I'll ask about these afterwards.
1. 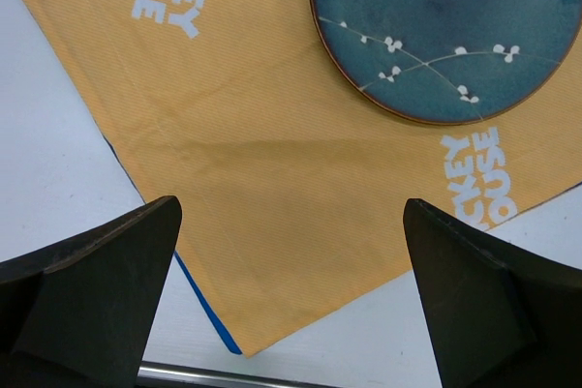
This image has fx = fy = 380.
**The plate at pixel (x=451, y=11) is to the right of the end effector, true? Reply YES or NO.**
YES

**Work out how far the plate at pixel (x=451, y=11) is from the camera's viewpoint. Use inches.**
11.7

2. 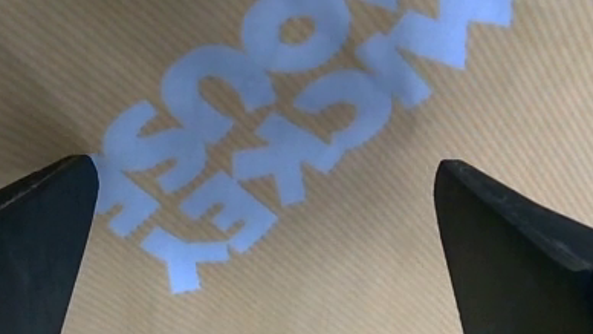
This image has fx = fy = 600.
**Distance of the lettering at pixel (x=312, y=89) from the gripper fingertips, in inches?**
0.9

